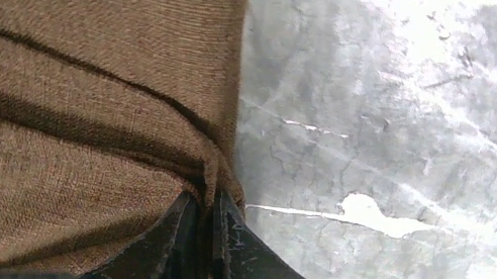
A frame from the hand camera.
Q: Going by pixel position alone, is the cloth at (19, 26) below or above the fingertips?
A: above
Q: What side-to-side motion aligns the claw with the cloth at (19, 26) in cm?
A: left 5.2
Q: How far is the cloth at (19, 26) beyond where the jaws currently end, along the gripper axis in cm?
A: 2.1
